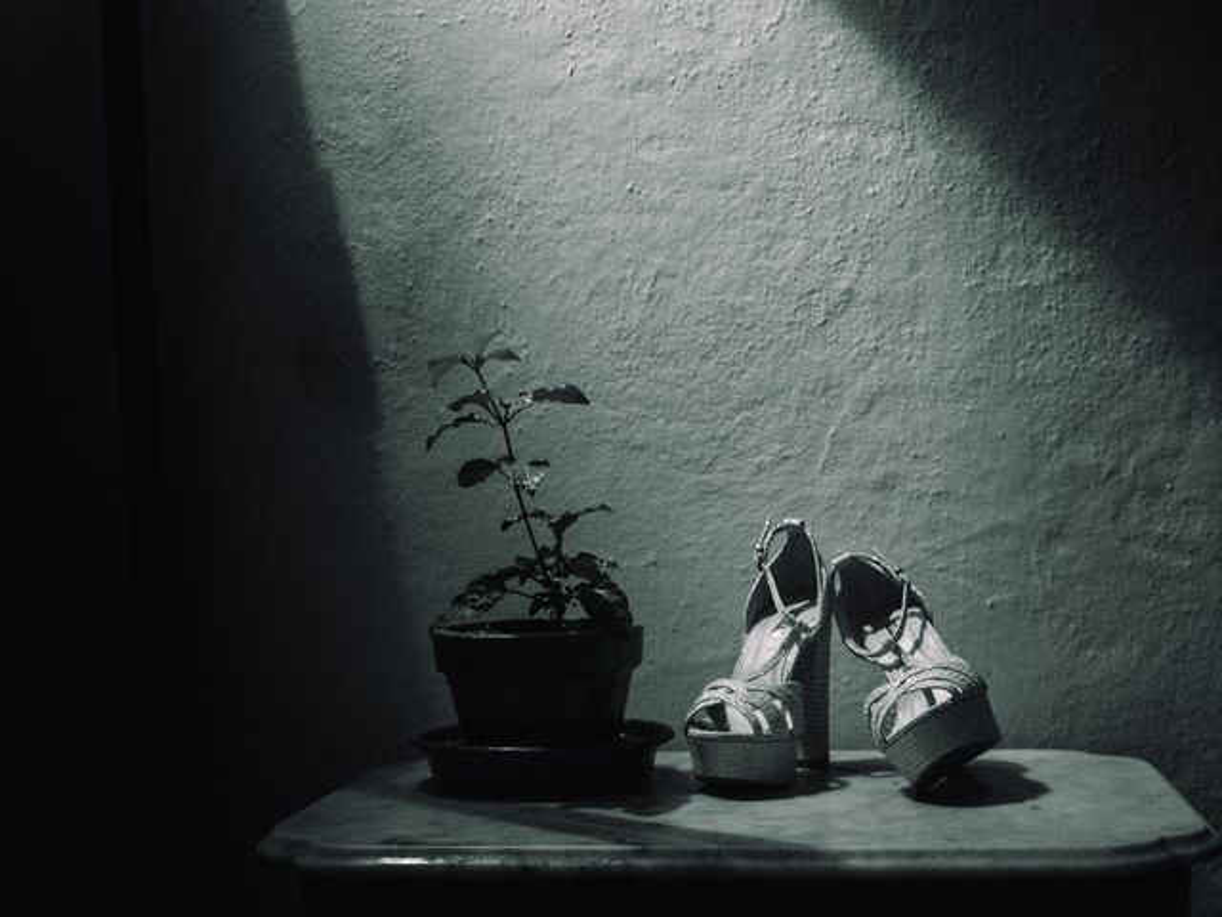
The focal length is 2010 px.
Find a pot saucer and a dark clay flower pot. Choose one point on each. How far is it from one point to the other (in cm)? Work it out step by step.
Pot saucer: pixel (543, 763), depth ≈ 148.0 cm
Dark clay flower pot: pixel (537, 681), depth ≈ 148.9 cm
Offset across the image ≈ 6.0 cm
Depth offset = 148.9 - 148.0 = 0.9 cm
Straight-line distance = √(offset across the image² + depth offset²) = √(6.0² + 0.9²) = 6.1 cm
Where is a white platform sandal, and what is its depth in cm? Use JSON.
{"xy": [770, 677], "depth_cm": 156.3}
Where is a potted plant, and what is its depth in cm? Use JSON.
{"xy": [547, 585], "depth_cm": 156.1}
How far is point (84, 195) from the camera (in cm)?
185.2
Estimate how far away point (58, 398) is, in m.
1.846
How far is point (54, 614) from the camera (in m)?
1.836
